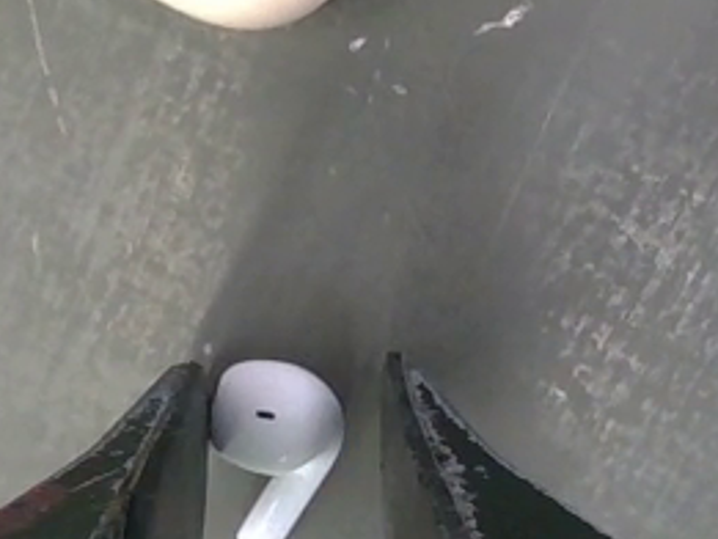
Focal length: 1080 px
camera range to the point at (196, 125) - 143 mm
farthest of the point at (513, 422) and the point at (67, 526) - The point at (513, 422)
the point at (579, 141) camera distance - 141 mm
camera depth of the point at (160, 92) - 142 mm
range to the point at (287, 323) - 150 mm
